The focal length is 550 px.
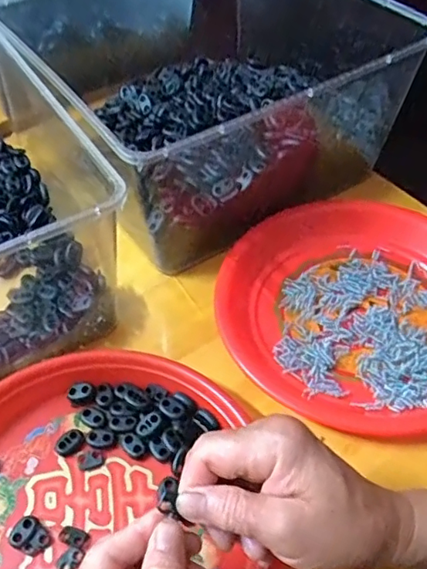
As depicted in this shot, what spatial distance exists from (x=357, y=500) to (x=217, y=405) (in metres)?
0.158

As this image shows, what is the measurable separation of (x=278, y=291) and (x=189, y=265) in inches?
3.22

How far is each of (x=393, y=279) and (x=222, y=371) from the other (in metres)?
0.172

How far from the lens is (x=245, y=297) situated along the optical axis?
46.9 cm

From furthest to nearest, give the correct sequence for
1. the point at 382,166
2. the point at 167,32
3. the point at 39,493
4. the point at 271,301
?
the point at 382,166
the point at 167,32
the point at 271,301
the point at 39,493

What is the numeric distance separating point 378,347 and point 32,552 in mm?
293

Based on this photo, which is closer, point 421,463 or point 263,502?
point 263,502

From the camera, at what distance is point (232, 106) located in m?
0.499

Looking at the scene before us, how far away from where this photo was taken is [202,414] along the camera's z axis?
15.48 inches

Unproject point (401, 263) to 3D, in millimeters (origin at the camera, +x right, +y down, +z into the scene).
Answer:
(169, -18, 506)

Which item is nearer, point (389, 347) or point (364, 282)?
point (389, 347)

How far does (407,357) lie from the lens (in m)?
0.428

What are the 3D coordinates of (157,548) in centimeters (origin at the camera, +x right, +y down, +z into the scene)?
(-2.7, 12.6, 25.3)

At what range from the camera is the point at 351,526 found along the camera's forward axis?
0.799 ft

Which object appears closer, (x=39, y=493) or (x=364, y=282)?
(x=39, y=493)

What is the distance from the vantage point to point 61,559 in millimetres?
335

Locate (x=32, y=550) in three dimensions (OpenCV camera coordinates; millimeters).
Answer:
(-117, 171, 340)

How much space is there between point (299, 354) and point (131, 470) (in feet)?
0.515

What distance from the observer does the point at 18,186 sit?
54.4 centimetres

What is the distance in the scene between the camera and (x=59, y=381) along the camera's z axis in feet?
1.353

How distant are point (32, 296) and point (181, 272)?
0.428 ft

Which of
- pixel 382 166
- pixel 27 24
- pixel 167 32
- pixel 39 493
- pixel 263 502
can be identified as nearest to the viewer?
pixel 263 502

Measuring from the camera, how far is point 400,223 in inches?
20.43
